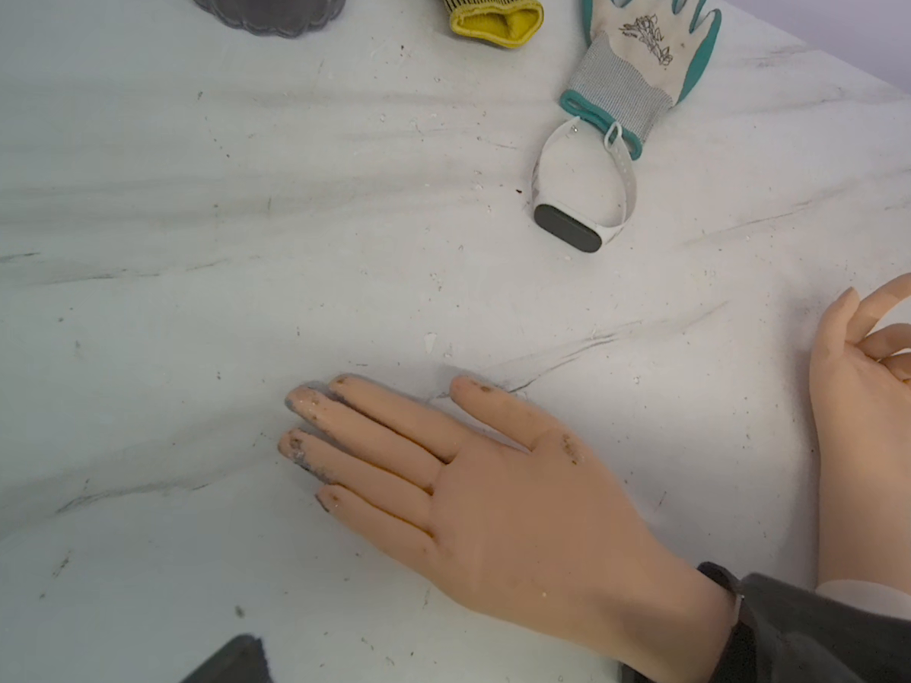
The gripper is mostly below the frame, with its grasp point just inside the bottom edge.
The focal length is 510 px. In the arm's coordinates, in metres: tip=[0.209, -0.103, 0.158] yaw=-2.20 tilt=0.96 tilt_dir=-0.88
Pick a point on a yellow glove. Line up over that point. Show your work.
Yellow glove: pixel (489, 9)
Going straight down, the gripper lands at: (412, 648)
Error right in the image: about 0.011 m
Error up in the image: about 0.358 m
Image right, in the arm's axes = (cos(yaw), sin(yaw)) = (cos(-2.20), sin(-2.20)) = (-0.589, -0.808)
Image up, in the arm's axes = (-sin(yaw), cos(yaw)) = (0.808, -0.589)
Move = error right * image right + error up * image up = 0.011 * (-0.589, -0.808) + 0.358 * (0.808, -0.589) = (0.283, -0.220) m
Target = tip + move = (0.209, -0.103) + (0.283, -0.220) = (0.492, -0.323) m
Distance to move = sqrt(0.283^2 + (-0.220)^2) = 0.358 m
Already lined up (within 0.02 m)? 0.358 >= 0.02, so no
